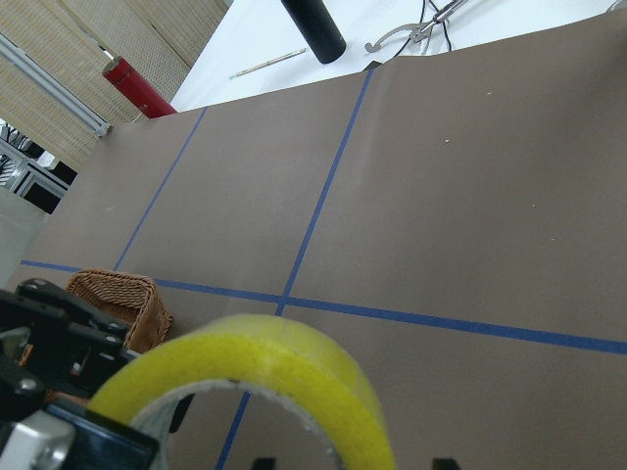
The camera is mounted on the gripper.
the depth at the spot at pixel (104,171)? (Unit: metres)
I'd say 1.074 metres.

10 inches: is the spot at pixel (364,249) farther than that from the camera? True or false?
True

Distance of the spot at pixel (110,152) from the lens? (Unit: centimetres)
The spot at pixel (110,152) sits about 112.3 centimetres away.

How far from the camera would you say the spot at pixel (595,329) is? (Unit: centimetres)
Looks like 36.7 centimetres.

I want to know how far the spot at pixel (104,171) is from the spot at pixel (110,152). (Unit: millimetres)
roughly 74 millimetres

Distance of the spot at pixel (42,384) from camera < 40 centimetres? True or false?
True

